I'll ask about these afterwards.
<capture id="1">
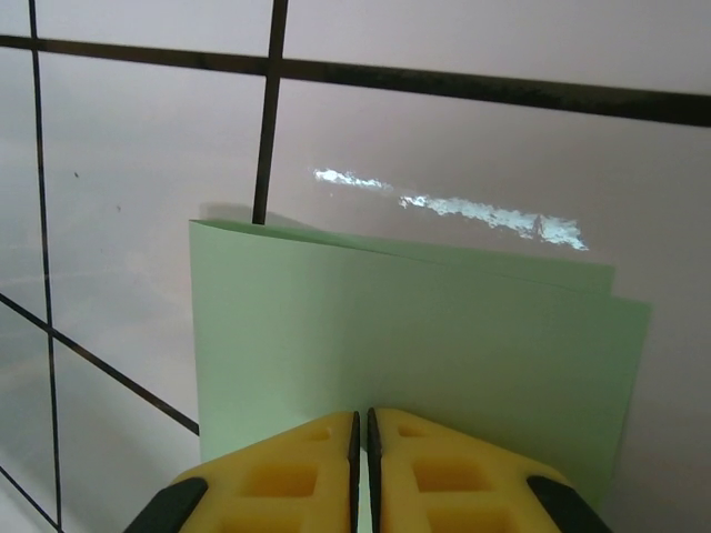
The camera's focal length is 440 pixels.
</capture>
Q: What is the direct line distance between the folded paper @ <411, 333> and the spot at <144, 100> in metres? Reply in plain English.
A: I get 0.092 metres.
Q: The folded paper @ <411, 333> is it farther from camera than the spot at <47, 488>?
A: No.
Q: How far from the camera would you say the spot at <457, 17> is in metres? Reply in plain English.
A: Its depth is about 0.071 metres.
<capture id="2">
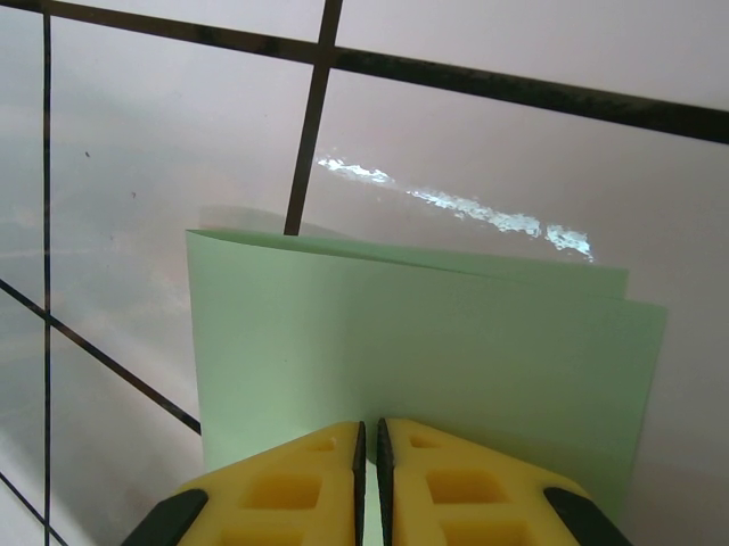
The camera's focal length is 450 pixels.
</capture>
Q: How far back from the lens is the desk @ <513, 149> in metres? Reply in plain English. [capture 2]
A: About 0.072 metres from the camera.
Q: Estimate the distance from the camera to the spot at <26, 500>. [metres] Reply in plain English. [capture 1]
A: The depth is 0.212 metres.
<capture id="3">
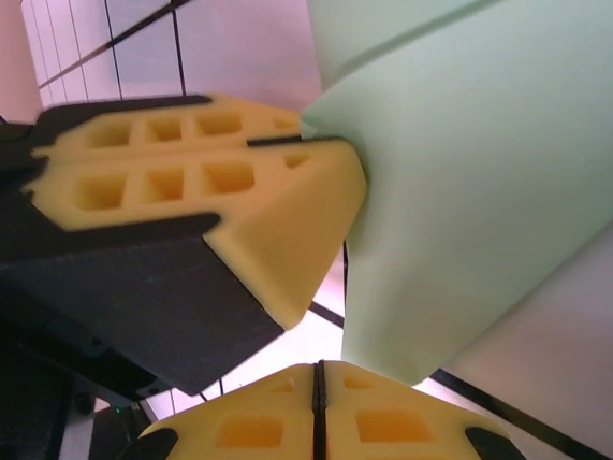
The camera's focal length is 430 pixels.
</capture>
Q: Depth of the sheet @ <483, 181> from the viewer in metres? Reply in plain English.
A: The sheet @ <483, 181> sits about 0.075 metres away.
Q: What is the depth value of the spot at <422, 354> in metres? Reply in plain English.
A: The spot at <422, 354> sits about 0.095 metres away.
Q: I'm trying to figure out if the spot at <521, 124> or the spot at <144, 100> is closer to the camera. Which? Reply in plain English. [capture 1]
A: The spot at <521, 124> is the nearer one.
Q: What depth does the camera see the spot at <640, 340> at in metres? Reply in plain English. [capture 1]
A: The spot at <640, 340> sits about 0.066 metres away.
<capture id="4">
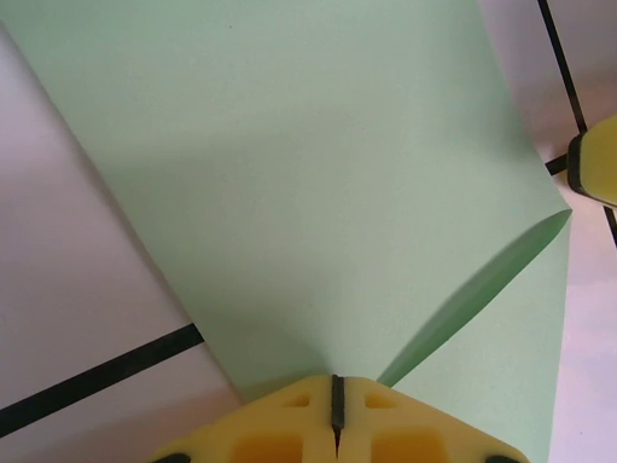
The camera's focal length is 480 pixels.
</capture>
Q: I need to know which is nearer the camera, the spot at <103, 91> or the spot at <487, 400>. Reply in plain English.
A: Looks like the spot at <103, 91>.
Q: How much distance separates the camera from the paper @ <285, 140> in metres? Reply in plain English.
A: It's 0.098 metres away.
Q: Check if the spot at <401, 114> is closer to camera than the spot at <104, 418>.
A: No.
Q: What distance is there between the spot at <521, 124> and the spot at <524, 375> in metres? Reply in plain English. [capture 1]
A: They're about 0.042 metres apart.
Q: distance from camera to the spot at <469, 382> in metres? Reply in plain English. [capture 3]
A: I'd estimate 0.088 metres.
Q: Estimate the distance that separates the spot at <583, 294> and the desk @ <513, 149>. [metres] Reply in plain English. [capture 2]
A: It's about 0.025 metres.
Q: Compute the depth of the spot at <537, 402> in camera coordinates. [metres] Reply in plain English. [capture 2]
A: About 0.077 metres.
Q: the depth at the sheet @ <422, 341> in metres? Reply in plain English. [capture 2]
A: About 0.086 metres from the camera.
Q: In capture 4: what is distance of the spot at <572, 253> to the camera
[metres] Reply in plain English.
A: Looks like 0.130 metres.
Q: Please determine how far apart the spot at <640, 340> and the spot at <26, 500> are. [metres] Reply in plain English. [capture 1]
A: Just about 0.270 metres.
